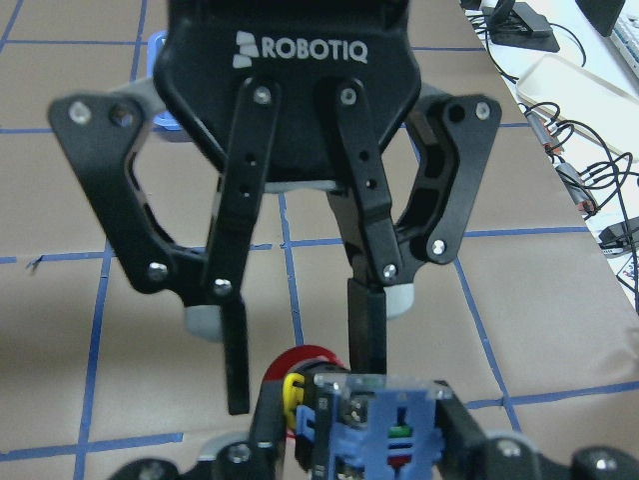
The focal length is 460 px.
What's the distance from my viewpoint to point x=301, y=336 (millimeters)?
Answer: about 578 millimeters
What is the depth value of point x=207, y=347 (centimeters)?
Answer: about 55.6 centimeters
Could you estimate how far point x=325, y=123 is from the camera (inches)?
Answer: about 6.4 inches
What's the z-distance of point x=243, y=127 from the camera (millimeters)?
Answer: about 151 millimeters
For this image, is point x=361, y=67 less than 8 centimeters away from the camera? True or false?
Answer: false
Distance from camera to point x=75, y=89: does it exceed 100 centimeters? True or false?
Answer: false
